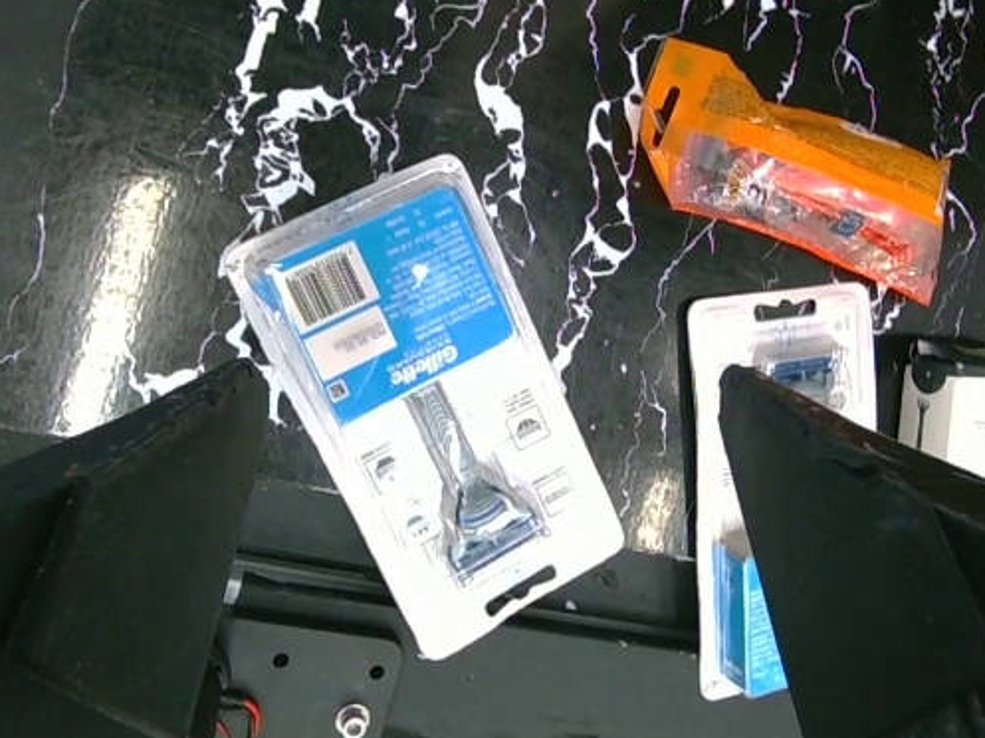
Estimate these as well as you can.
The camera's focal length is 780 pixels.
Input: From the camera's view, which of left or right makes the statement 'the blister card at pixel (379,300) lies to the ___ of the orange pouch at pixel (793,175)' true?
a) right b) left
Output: b) left
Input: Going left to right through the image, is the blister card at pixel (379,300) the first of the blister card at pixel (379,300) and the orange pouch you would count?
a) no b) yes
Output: b) yes
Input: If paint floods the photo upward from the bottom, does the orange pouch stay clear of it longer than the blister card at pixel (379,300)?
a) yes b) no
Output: a) yes
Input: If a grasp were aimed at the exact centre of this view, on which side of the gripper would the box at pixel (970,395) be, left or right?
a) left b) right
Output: b) right
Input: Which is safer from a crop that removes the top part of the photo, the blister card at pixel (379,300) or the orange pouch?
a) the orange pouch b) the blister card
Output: b) the blister card
